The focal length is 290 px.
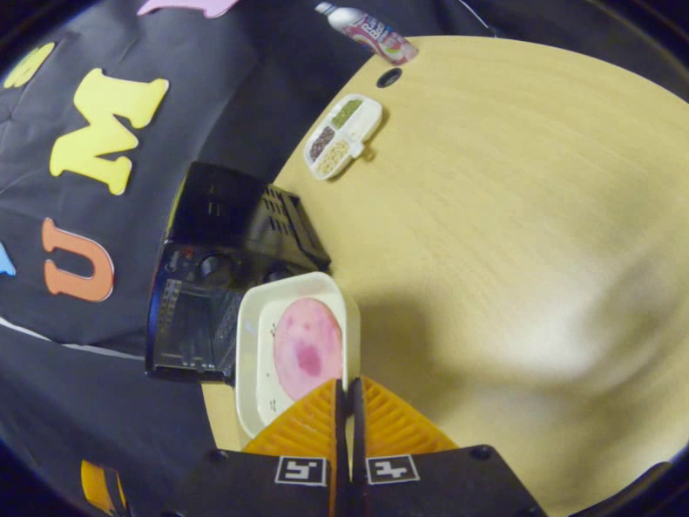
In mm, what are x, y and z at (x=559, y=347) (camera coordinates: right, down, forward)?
(147, 66, 136)

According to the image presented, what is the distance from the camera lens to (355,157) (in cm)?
35.0

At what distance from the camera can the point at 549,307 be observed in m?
0.152

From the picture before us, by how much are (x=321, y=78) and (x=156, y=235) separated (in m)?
0.616

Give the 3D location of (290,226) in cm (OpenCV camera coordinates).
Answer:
(-7.2, -4.9, 36.5)

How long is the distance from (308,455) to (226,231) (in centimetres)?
25.5

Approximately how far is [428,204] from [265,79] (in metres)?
0.511

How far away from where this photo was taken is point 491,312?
0.186 m

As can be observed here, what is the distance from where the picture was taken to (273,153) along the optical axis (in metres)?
0.619

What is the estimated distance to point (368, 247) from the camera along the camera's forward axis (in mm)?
310

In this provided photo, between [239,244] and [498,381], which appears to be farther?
[239,244]

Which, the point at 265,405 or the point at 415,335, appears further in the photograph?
the point at 415,335

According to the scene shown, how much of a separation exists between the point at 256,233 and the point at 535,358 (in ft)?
0.988

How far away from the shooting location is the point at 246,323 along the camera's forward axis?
0.234m

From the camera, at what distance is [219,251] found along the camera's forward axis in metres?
0.253

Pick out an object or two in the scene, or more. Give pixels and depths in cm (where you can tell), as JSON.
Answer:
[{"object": "oven", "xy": [202, 301]}, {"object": "plate", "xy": [254, 334], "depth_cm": 23.3}]

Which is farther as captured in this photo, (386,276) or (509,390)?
(386,276)

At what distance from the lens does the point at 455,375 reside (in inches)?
7.54
